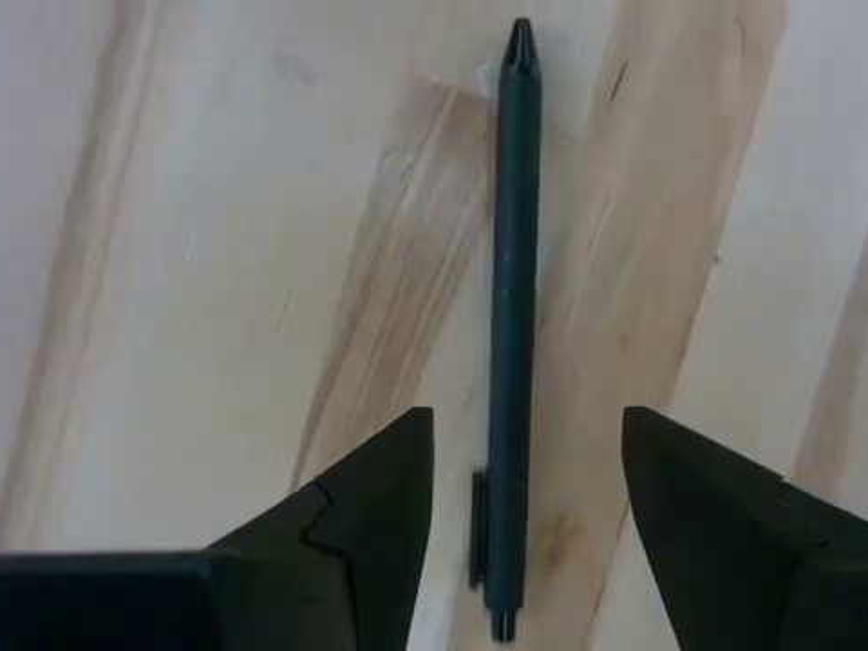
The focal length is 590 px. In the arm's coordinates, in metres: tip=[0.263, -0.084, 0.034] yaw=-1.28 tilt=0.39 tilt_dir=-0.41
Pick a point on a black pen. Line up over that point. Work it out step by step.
Black pen: pixel (498, 485)
Where the gripper would land: (488, 406)
Offset right in the image ~ 0.002 m
Offset up in the image ~ -0.019 m
Image right, in the arm's axes = (cos(yaw), sin(yaw)) = (cos(-1.28), sin(-1.28)) = (0.287, -0.958)
Image up, in the arm's axes = (-sin(yaw), cos(yaw)) = (0.958, 0.287)
Move = offset right * image right + offset up * image up = 0.002 * (0.287, -0.958) + (-0.019) * (0.958, 0.287) = (-0.018, -0.007) m
New position = tip + move = (0.263, -0.084) + (-0.018, -0.007) = (0.245, -0.091) m
Length of the move = sqrt((-0.018)**2 + (-0.007)**2) = 0.019 m
Lined up before moving (within 0.02 m)? 0.019 < 0.02, so yes
